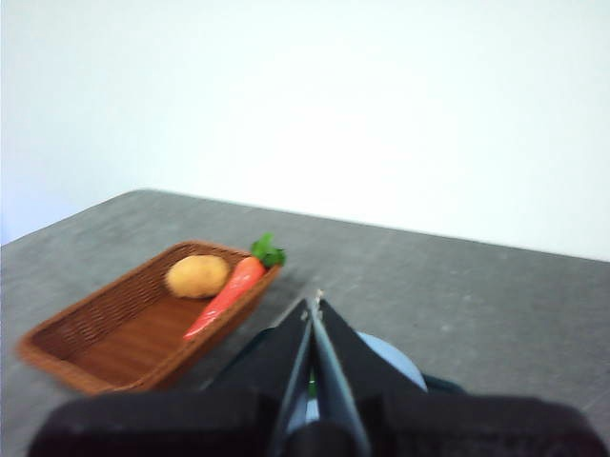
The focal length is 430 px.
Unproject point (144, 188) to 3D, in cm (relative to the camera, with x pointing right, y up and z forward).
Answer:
(-42.1, 9.6, 107.8)

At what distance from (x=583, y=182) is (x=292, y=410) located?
2.368 ft

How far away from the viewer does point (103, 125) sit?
103.6 centimetres

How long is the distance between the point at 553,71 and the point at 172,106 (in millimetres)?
725

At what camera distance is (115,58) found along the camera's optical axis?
3.082 feet

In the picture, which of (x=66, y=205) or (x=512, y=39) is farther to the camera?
(x=66, y=205)

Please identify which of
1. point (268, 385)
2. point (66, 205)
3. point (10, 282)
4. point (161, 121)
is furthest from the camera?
point (66, 205)

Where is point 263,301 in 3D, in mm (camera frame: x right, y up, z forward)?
(-73, -111, 639)

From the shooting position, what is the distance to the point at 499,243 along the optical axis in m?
0.765

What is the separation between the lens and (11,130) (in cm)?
116.4

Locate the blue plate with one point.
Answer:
(391,357)

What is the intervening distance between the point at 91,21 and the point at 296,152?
0.533 m

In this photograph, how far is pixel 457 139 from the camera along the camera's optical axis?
717 millimetres

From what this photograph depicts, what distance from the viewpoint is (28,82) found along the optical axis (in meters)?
1.065

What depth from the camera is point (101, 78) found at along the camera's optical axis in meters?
0.977

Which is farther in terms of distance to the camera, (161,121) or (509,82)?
(161,121)

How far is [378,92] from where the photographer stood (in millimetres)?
740

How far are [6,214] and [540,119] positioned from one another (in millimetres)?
1475
